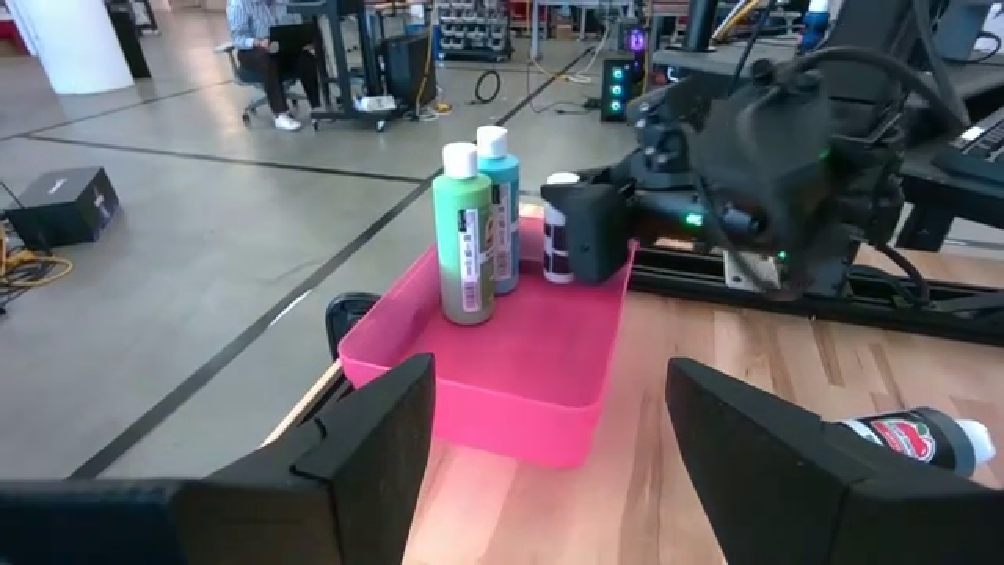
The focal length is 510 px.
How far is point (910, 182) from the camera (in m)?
0.634
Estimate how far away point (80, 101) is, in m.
4.431
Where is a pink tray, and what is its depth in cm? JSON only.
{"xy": [502, 369], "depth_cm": 42.9}
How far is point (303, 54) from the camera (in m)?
3.732
